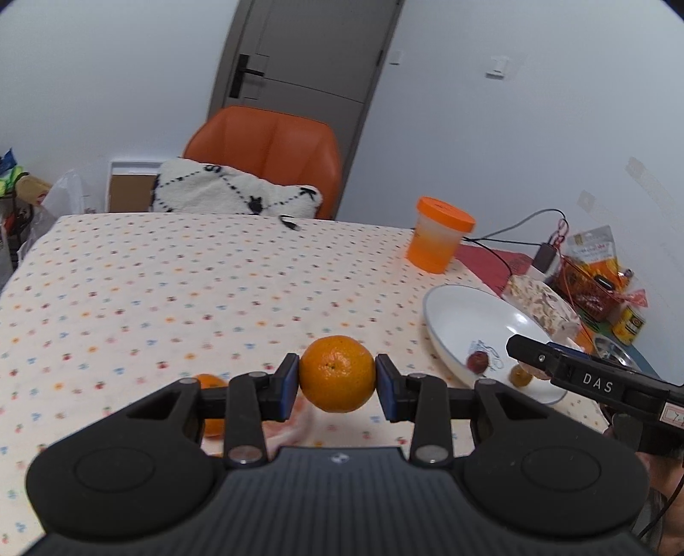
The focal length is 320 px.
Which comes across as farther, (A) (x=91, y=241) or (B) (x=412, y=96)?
(B) (x=412, y=96)

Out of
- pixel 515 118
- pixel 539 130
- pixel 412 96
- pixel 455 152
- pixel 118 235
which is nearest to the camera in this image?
pixel 118 235

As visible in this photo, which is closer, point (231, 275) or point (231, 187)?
point (231, 275)

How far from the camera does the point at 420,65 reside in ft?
4.113

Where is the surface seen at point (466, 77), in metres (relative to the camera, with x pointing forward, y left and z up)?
(1.041, -0.528, 0.868)

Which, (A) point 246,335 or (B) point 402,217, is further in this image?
(B) point 402,217

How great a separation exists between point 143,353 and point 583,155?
3.638ft

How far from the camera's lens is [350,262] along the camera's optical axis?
1.516ft

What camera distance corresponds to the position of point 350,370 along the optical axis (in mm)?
135

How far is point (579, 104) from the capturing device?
0.659 meters

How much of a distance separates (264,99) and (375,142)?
2.104 feet

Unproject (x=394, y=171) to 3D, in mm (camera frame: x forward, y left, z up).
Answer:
(1499, -273, 569)

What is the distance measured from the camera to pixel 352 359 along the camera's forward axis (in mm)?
139

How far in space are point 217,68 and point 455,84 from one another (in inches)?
43.53

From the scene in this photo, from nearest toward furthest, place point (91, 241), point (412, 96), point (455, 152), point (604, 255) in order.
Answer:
point (91, 241) < point (604, 255) < point (455, 152) < point (412, 96)

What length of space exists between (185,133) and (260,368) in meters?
1.531

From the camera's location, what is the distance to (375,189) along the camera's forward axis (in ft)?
5.371

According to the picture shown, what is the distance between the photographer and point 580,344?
0.462m

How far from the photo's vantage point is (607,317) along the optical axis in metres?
0.615

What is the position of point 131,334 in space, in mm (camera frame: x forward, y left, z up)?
(231, 180, -42)

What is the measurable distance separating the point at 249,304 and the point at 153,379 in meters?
0.133

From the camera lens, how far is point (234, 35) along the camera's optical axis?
111.3 cm

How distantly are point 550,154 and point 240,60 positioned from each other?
141.1 cm
